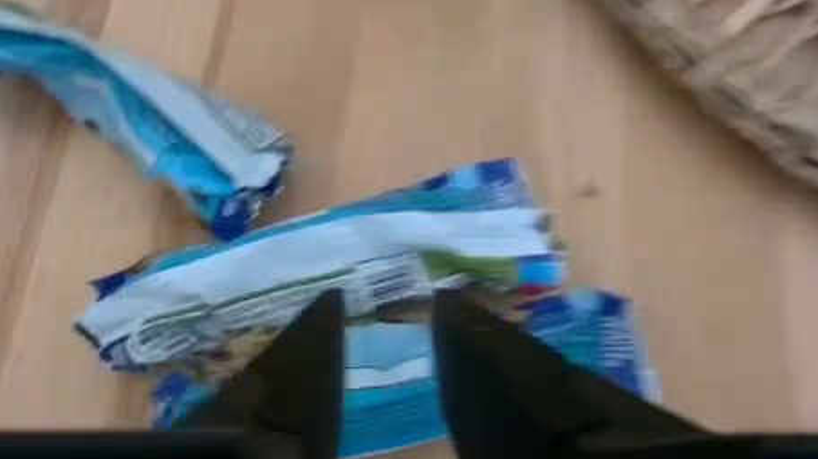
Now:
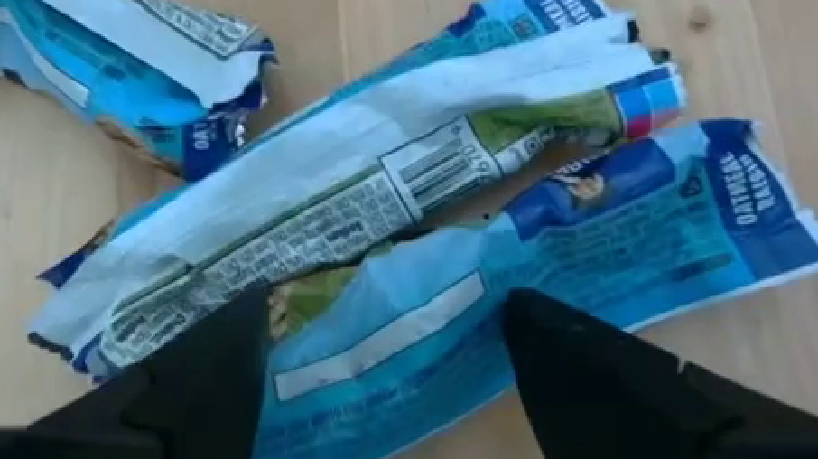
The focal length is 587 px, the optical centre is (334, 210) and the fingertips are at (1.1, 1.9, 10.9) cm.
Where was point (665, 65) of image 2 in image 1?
[555, 252]
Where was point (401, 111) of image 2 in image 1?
[376, 237]
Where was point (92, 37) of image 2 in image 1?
[169, 122]
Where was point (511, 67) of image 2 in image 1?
[456, 228]
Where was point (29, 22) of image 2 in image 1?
[125, 100]
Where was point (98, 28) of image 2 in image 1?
[173, 117]
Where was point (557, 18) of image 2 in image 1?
[497, 197]
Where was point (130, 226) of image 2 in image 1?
[172, 266]
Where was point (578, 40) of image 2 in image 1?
[504, 220]
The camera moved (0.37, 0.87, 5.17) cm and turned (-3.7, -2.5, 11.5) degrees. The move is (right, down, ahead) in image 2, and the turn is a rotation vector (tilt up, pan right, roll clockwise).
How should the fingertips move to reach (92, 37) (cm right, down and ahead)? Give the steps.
In image 1: (169, 122)
Lens distortion: small
Corrected for the turn = (169, 122) rotated by (3.7, 2.5, -11.5) degrees = (177, 117)
Parallax in x = 177 - 92 = 85 px
Pixels from centre = 177 - 334 = -157 px
Depth = (focal length * move right - pixels from centre * move ahead) / parallax = (587 * 0.37 - (-157) * 5.17) / 85 = (217.19 - (-811.69)) / 85 = 1028.88 / 85 = 12.1 cm
Right of the camera = (x - centre x) * depth / focal length = (92 - 334) * 12.1 / 587 = -5.0 cm
Down from the camera = (y - centre y) * depth / focal length = (37 - 210) * 12.1 / 587 = -3.6 cm
Offset = (right, down, depth) - fingertips = (-5.0, -3.6, 12.1) - (1.1, 1.9, 10.9) = (-6.1, -5.5, 1.2) cm
Would closing now pinch that exact spot? no
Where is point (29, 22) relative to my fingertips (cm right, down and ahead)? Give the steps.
In image 1: (125, 100)
Lens distortion: small
Corrected for the turn = (125, 100) rotated by (3.7, 2.5, -11.5) degrees = (130, 104)
Parallax in x = 130 - 29 = 101 px
Pixels from centre = 130 - 334 = -204 px
Depth = (focal length * move right - pixels from centre * move ahead) / parallax = (587 * 0.37 - (-204) * 5.17) / 101 = (217.19 - (-1054.68)) / 101 = 1271.87 / 101 = 12.6 cm
Right of the camera = (x - centre x) * depth / focal length = (29 - 334) * 12.6 / 587 = -6.5 cm
Down from the camera = (y - centre y) * depth / focal length = (22 - 210) * 12.6 / 587 = -4.0 cm
Offset = (right, down, depth) - fingertips = (-6.5, -4.0, 12.6) - (1.1, 1.9, 10.9) = (-7.6, -5.9, 1.7) cm
Would closing now pinch that exact spot? no
